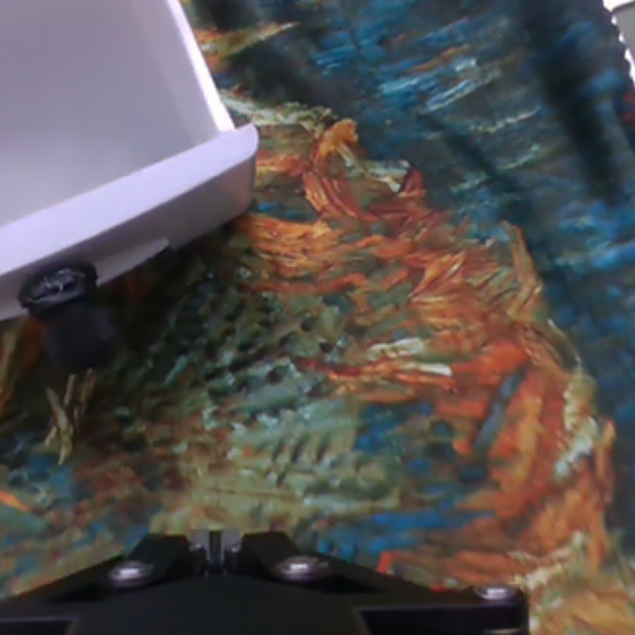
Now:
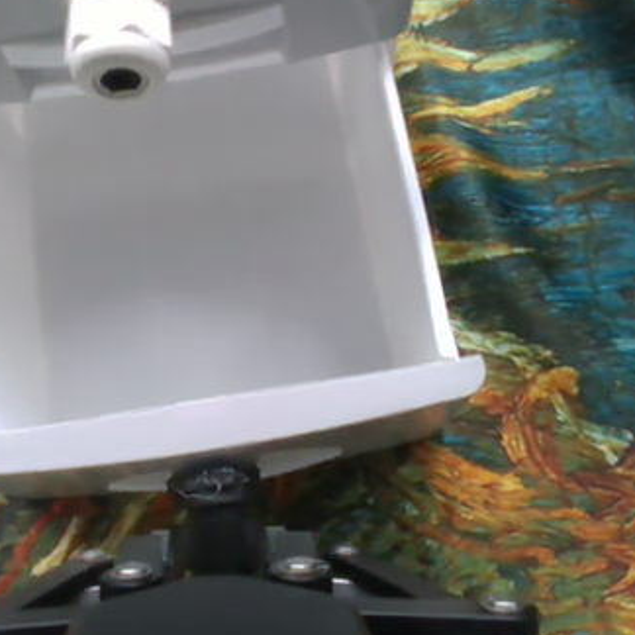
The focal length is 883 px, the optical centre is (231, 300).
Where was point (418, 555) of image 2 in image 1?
[258, 307]
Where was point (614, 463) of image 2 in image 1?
[397, 190]
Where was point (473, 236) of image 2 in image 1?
[246, 22]
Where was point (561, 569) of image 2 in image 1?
[372, 286]
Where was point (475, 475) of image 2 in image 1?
[290, 230]
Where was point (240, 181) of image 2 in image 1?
[23, 19]
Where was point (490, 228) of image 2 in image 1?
[259, 11]
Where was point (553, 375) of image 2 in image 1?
[336, 129]
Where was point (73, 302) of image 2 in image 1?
out of view
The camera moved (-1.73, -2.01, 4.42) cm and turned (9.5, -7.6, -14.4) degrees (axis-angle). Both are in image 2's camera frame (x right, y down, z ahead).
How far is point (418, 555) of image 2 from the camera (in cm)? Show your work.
Same point in image 1: (258, 307)
Lens distortion: small
With the camera's turn undone = (258, 307) rotated by (-9.5, 7.6, 14.4) degrees = (355, 476)
Parallax in y = 476 − 555 = -79 px
Pixels from centre = 476 − 300 = 176 px
Depth = (focal length × move down − pixels from centre × move ahead) ÷ parallax = (883 × (-2.01) − 176 × 4.42) ÷ (-79) = (-1774.83 − 777.92) ÷ (-79) = -2552.75 ÷ (-79) = 32.3 cm
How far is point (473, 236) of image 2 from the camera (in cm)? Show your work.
Same point in image 1: (246, 22)
Lens distortion: small
With the camera's turn undone = (246, 22) rotated by (-9.5, 7.6, 14.4) degrees = (410, 199)
Parallax in x = 410 − 473 = -63 px
Pixels from centre = 410 − 231 = 179 px
Depth = (focal length × move right − pixels from centre × move ahead) ÷ parallax = (883 × (-1.73) − 179 × 4.42) ÷ (-63) = (-1527.59 − 791.18) ÷ (-63) = -2318.77 ÷ (-63) = 36.8 cm
